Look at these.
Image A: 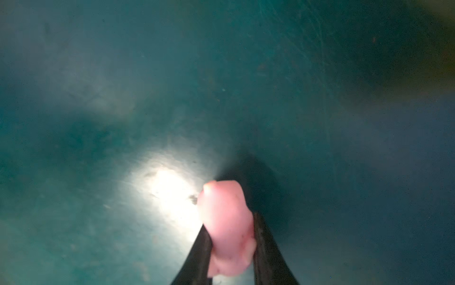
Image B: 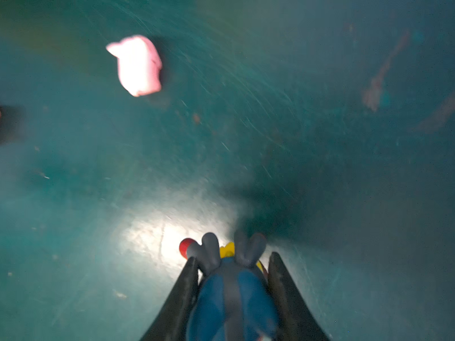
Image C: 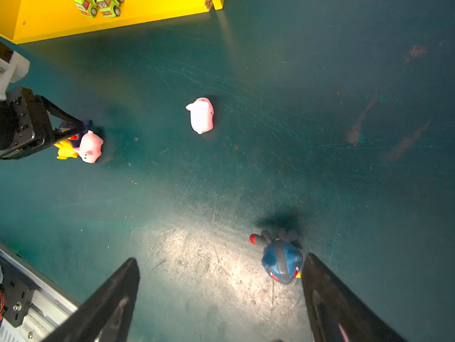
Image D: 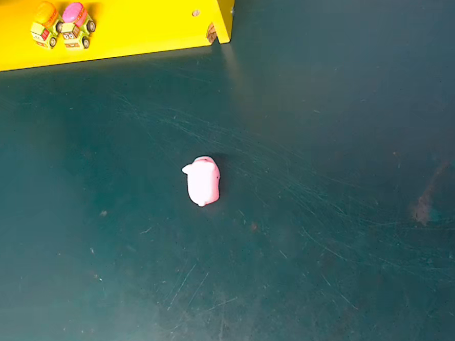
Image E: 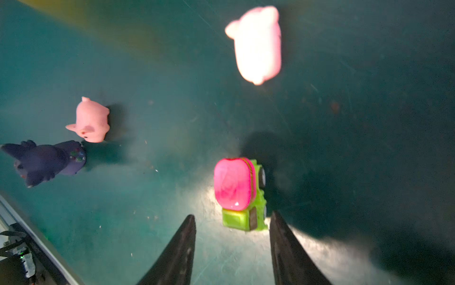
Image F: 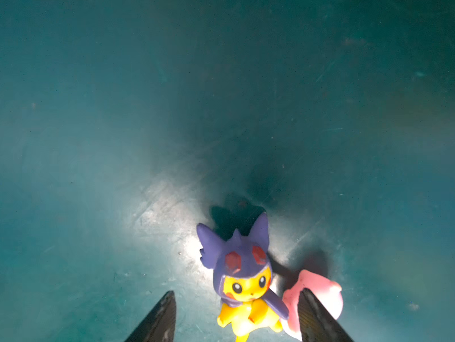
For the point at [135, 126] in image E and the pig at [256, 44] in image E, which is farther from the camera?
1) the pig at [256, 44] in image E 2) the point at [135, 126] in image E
2
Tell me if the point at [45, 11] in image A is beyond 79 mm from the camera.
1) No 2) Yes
2
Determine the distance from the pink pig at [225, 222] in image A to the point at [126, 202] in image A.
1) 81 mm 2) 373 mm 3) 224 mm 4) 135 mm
1
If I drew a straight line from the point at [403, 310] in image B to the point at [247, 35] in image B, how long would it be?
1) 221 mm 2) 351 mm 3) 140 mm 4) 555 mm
1
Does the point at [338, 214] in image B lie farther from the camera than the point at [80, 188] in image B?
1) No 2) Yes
1
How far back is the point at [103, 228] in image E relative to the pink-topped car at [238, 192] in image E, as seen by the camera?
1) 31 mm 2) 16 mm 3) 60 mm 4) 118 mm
4
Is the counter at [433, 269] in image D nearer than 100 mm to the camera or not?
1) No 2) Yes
1
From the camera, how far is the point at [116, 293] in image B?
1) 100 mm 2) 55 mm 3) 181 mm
3
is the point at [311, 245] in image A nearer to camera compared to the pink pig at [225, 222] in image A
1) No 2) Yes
1
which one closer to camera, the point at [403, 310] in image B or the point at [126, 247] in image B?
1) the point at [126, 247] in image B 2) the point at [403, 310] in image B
2
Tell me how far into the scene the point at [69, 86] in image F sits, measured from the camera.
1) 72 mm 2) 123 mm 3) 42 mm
2
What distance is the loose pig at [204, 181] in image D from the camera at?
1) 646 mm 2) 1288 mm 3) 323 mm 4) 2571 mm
3
